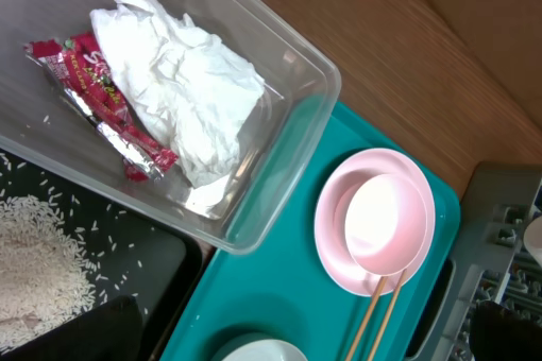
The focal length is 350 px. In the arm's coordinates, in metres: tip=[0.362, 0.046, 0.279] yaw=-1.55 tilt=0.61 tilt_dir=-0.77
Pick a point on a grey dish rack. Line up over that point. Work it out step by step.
Grey dish rack: at (493, 272)
Where the gripper would land: (193, 224)
Offset right in the image: about 0.371 m
Offset up in the image: about -0.083 m
Image right, in the arm's axes = (cos(yaw), sin(yaw)) = (cos(-1.55), sin(-1.55)) = (0.021, -1.000)
Image up, in the arm's axes = (-sin(yaw), cos(yaw)) = (1.000, 0.021)
Move = offset right * image right + offset up * image up = 0.371 * (0.021, -1.000) + (-0.083) * (1.000, 0.021) = (-0.075, -0.373) m
New position = tip + move = (0.362, 0.046) + (-0.075, -0.373) = (0.287, -0.327) m
Length of the move = sqrt((-0.075)^2 + (-0.373)^2) = 0.380 m
Already lined up (within 0.02 m)? 0.380 >= 0.02, so no
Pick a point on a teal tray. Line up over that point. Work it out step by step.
Teal tray: at (267, 291)
Where the gripper would land: (193, 224)
Offset right in the image: about 0.094 m
Offset up in the image: about -0.093 m
Image right, in the arm's axes = (cos(yaw), sin(yaw)) = (cos(-1.55), sin(-1.55)) = (0.021, -1.000)
Image up, in the arm's axes = (-sin(yaw), cos(yaw)) = (1.000, 0.021)
Move = offset right * image right + offset up * image up = 0.094 * (0.021, -1.000) + (-0.093) * (1.000, 0.021) = (-0.091, -0.096) m
New position = tip + move = (0.362, 0.046) + (-0.091, -0.096) = (0.271, -0.050) m
Length of the move = sqrt((-0.091)^2 + (-0.096)^2) = 0.132 m
Already lined up (within 0.02 m)? 0.132 >= 0.02, so no
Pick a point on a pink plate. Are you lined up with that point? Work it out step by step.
Pink plate: at (375, 162)
Where the gripper would land: (193, 224)
Offset right in the image: about 0.230 m
Offset up in the image: about 0.057 m
Image right, in the arm's axes = (cos(yaw), sin(yaw)) = (cos(-1.55), sin(-1.55)) = (0.021, -1.000)
Image up, in the arm's axes = (-sin(yaw), cos(yaw)) = (1.000, 0.021)
Move = offset right * image right + offset up * image up = 0.230 * (0.021, -1.000) + 0.057 * (1.000, 0.021) = (0.062, -0.229) m
New position = tip + move = (0.362, 0.046) + (0.062, -0.229) = (0.424, -0.183) m
Length of the move = sqrt(0.062^2 + (-0.229)^2) = 0.237 m
Lined up (within 0.02 m)? 0.237 >= 0.02, so no
